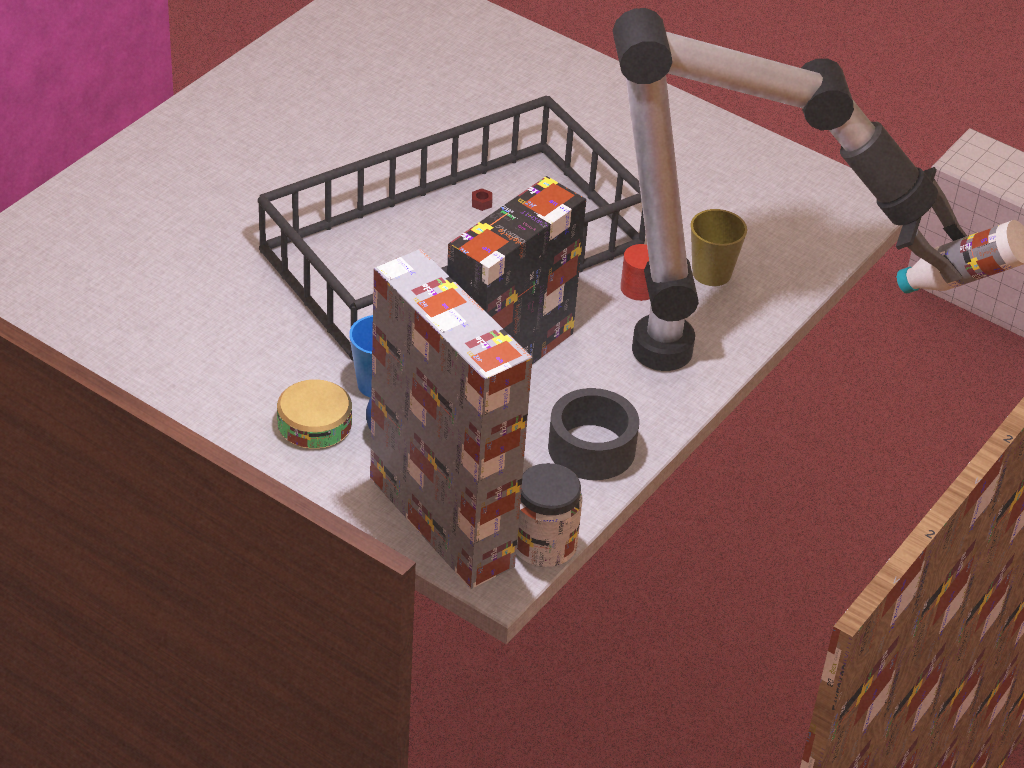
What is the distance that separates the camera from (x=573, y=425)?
260.0 cm

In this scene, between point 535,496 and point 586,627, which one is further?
point 586,627

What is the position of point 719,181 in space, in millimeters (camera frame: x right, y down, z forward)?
(271, -265, 2950)

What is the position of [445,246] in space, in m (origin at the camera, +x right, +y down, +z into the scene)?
(-0.083, -0.172, 2.825)

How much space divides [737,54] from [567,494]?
0.511 metres

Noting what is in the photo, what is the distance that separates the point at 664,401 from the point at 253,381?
480 millimetres

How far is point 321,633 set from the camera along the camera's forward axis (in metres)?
2.212

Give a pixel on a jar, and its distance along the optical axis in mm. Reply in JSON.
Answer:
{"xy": [549, 515], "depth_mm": 2387}

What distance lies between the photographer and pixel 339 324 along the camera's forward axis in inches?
106.66

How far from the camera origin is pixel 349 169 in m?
2.787

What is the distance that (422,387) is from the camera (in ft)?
7.626

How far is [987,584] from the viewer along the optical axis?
96.98 inches

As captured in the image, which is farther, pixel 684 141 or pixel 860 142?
pixel 684 141

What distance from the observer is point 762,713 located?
126.29 inches

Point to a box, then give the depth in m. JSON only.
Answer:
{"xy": [448, 416], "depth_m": 2.300}

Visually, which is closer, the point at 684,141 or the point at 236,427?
the point at 236,427

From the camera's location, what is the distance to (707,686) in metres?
3.238

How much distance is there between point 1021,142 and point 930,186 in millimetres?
1718

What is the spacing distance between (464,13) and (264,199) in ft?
1.966
